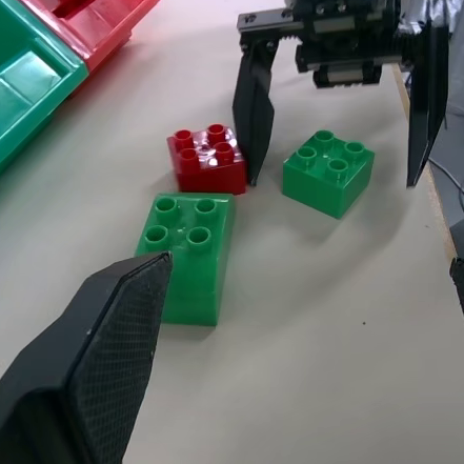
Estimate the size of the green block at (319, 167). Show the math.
Real size ≈ 3.9 cm
Opposite edges: (292, 156), (365, 187)
Size in pixels = √((365 − 292)² + (187 − 156)²) = 79 px
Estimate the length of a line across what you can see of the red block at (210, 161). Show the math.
Real size ≈ 3.2 cm
Opposite edges: (174, 168), (242, 156)
Size in pixels = √((242 − 174)² + (168 − 156)²) = 69 px
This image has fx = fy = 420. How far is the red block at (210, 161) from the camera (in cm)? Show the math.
Distance = focal length × real size ÷ size in pixels = 420 × 3.2 ÷ 69 = 19.5 cm
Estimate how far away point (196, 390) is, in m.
0.137
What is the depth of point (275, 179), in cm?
21.4
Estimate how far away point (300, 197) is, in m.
0.199
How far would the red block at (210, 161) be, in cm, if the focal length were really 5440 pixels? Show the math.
Distance = focal length × real size ÷ size in pixels = 5440 × 3.2 ÷ 69 = 252.3 cm
